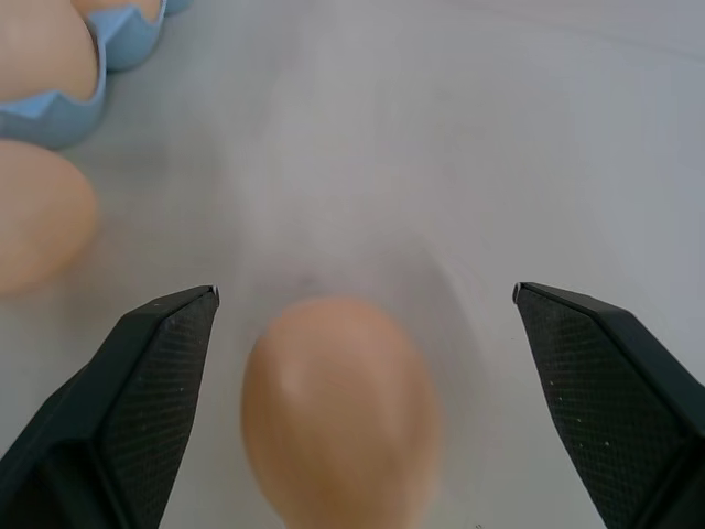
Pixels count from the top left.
- the spot at pixel (521, 325) z-depth: 127 mm
- the spot at pixel (370, 416) distance from viewpoint: 89 mm
- the spot at pixel (261, 158) z-depth: 160 mm
- measured depth of the spot at pixel (308, 389): 88 mm
- depth of the spot at pixel (325, 277): 136 mm
- the spot at pixel (585, 338) depth (from camera): 74 mm
- depth to the spot at pixel (141, 57): 176 mm
- the spot at pixel (370, 416) → the spot at pixel (308, 389) length: 14 mm
